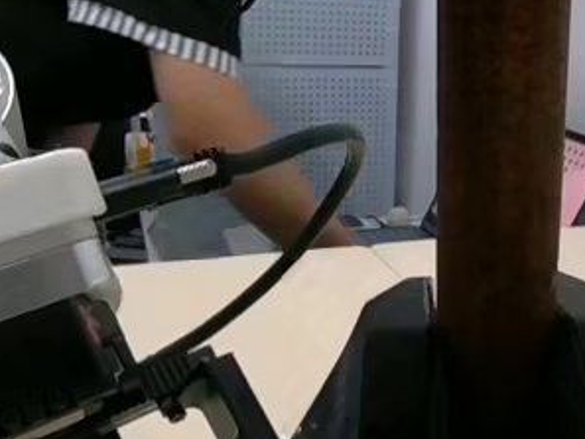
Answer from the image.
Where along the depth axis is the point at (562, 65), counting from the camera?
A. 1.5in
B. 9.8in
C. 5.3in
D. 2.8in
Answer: D.
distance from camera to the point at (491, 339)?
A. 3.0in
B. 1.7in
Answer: A.
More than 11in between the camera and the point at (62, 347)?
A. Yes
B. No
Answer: B.
